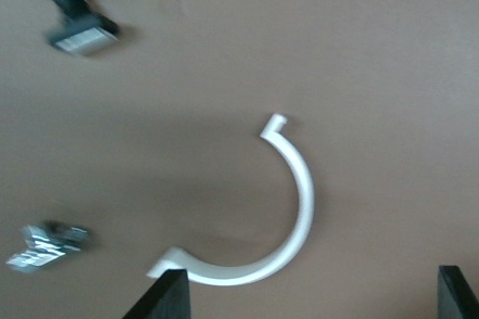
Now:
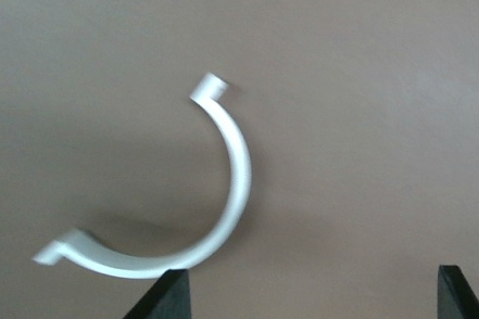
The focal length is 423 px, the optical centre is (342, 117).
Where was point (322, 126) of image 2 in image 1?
[371, 146]
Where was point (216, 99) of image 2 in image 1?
[279, 131]
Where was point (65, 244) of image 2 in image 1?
[169, 261]
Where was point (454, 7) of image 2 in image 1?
out of view
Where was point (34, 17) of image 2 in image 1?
[122, 76]
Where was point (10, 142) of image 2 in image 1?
[115, 182]
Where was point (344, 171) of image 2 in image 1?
[393, 183]
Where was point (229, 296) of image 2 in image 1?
[304, 294]
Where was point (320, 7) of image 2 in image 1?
[362, 42]
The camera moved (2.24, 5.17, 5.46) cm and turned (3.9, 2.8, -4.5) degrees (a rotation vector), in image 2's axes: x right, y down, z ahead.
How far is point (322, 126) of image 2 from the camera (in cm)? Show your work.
Same point in image 1: (371, 146)
Lens distortion: small
Corrected for the turn = (371, 146) rotated by (-3.9, -2.8, 4.5) degrees = (347, 176)
Disparity in y = 176 - 126 = 50 px
Pixels from centre = 176 - 117 = 59 px
Depth = (focal length * move down - pixels from centre * move ahead) / disparity = (423 * 5.17 - 59 * 5.46) / 50 = (2186.91 - 322.14) / 50 = 1864.77 / 50 = 37.3 cm
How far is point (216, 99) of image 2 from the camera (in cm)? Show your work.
Same point in image 1: (279, 131)
Lens distortion: small
Corrected for the turn = (279, 131) rotated by (-3.9, -2.8, 4.5) degrees = (255, 154)
Disparity in y = 154 - 99 = 55 px
Pixels from centre = 154 - 117 = 37 px
Depth = (focal length * move down - pixels from centre * move ahead) / disparity = (423 * 5.17 - 37 * 5.46) / 55 = (2186.91 - 202.02) / 55 = 1984.89 / 55 = 36.1 cm
